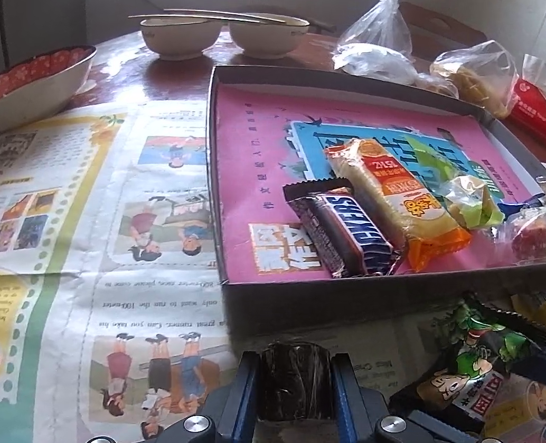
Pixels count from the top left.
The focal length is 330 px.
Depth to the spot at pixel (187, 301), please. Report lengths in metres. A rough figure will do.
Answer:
approx. 0.14m
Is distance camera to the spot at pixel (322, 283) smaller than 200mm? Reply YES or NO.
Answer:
YES
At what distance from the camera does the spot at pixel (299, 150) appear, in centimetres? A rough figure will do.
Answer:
approx. 23cm
